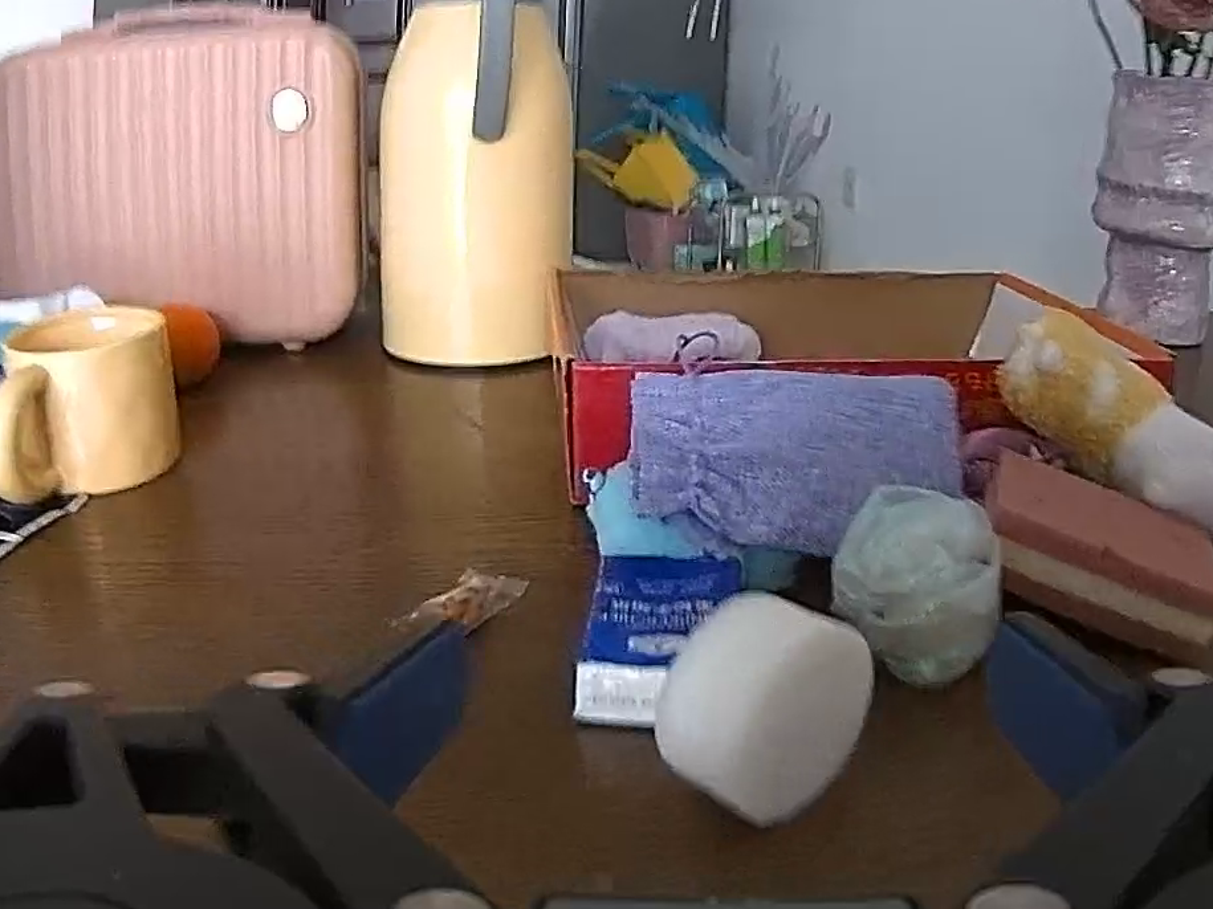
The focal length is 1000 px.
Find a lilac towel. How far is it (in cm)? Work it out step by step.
Position in the image: (773, 456)
Opposite edges: (631, 457), (960, 469)
Apparent size = √((960 − 631)² + (469 − 457)²) = 329 px
Real size ≈ 13.2 cm
Distance from the camera = focal length × real size / apparent size = 1000 × 13.2 / 329 = 40.1 cm
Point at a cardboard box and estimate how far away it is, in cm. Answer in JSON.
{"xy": [861, 325], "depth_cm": 69.7}
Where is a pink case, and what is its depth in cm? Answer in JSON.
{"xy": [139, 168], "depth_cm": 58.7}
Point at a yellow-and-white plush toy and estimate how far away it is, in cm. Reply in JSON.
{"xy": [1067, 378], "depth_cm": 41.6}
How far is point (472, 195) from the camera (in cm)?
62.1
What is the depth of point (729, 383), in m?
0.408
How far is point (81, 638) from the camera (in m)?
0.307
